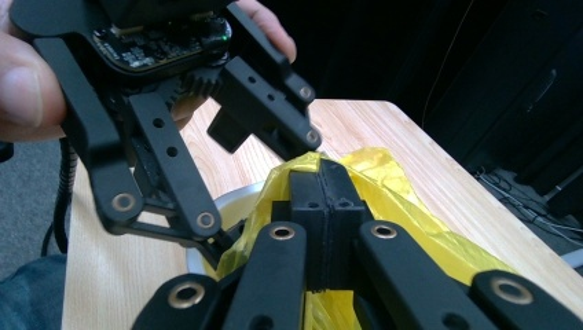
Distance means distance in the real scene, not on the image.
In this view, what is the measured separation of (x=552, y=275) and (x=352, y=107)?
1.327ft

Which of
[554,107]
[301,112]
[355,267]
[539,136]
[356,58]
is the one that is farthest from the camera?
[539,136]

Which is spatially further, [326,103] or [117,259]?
[326,103]

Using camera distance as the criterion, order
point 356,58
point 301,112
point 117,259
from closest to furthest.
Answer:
point 301,112
point 117,259
point 356,58

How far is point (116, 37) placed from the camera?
0.253 ft

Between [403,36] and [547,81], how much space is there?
2.108 ft

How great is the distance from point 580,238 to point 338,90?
61.17 inches

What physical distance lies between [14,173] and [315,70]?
1188 millimetres

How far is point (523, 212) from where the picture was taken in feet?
5.453

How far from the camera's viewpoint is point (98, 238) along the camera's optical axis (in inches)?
10.68

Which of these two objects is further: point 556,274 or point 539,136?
point 539,136

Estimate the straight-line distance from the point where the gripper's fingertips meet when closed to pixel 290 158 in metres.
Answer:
0.030

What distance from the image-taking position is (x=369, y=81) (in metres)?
1.482

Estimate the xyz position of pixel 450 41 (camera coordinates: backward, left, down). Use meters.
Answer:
(-1.341, -0.720, -0.555)

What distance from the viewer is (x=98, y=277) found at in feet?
0.814

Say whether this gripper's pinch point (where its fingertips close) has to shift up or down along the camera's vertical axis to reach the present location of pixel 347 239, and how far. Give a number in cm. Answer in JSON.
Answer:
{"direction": "down", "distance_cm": 1.9}

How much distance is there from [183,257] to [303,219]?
22.1cm

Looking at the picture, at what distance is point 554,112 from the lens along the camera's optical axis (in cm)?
155.6

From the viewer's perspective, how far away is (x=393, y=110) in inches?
25.51

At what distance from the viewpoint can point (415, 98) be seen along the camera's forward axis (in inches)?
60.64

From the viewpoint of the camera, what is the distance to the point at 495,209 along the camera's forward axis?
0.482 meters

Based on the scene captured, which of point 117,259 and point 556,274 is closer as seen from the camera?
point 117,259

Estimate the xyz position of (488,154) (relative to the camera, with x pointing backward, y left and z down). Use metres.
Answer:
(-1.624, -1.081, -0.055)

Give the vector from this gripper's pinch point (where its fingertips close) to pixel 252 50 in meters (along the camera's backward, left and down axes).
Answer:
(-0.003, 0.024, -0.051)

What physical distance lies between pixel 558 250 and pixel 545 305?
1.983m

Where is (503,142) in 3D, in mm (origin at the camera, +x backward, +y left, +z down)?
(-1580, -1134, -120)

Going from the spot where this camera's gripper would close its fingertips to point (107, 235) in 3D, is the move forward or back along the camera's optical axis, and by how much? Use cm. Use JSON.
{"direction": "forward", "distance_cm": 16.3}
